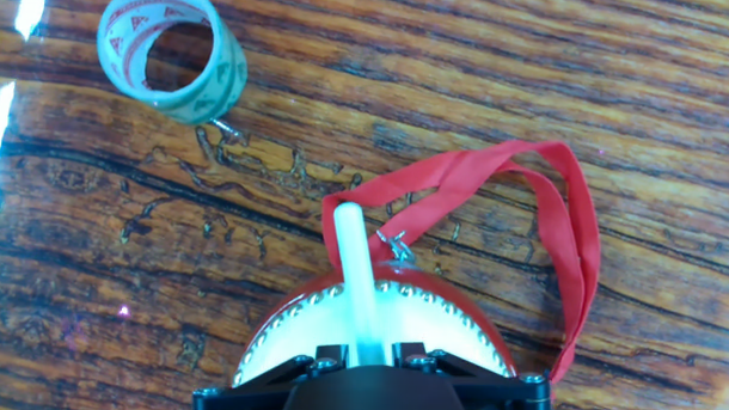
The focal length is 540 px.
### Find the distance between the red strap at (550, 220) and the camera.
I'd say 39.9 centimeters.

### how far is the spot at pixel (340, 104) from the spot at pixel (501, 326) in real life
About 21.1 centimeters.

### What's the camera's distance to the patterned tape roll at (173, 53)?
Looks like 43.8 centimeters.

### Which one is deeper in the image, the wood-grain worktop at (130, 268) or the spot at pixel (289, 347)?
It would be the wood-grain worktop at (130, 268).

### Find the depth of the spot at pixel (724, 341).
Around 39.2 centimeters.

